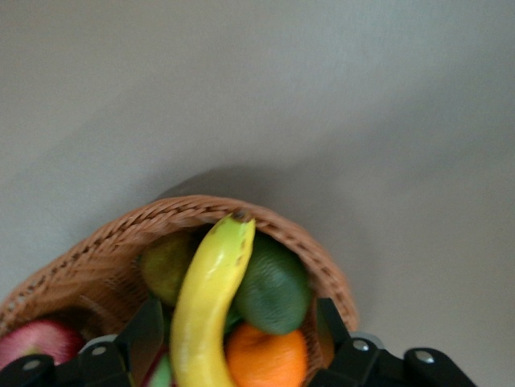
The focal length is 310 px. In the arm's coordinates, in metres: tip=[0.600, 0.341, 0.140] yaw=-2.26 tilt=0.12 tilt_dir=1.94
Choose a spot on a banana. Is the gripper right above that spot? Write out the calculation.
Banana: pixel (217, 268)
Going straight down, the gripper lands at: (247, 264)
Gap right in the image ≈ -0.020 m
Gap up in the image ≈ 0.002 m
Image right, in the arm's axes = (cos(yaw), sin(yaw)) = (cos(-2.26), sin(-2.26)) = (-0.636, -0.772)
Image up, in the arm's axes = (-sin(yaw), cos(yaw)) = (0.772, -0.636)
Move = gap right × image right + gap up × image up = -0.020 × (-0.636, -0.772) + 0.002 × (0.772, -0.636) = (0.014, 0.014) m
Goal = tip + move = (0.600, 0.341) + (0.014, 0.014) = (0.614, 0.355) m
Distance to move = √(0.014² + 0.014²) = 0.01980 m
Lined up (within 0.02 m)? 0.01980 < 0.02, so yes
